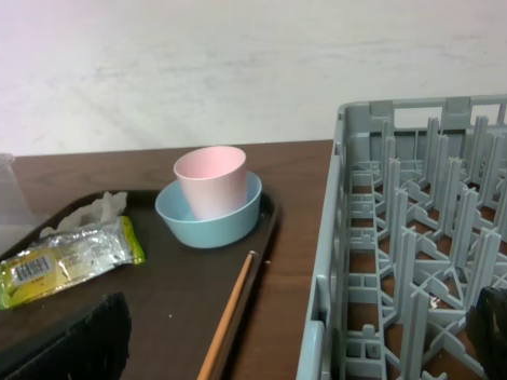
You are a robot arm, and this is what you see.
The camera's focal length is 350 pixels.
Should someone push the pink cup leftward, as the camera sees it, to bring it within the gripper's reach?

no

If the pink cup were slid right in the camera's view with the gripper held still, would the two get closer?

yes

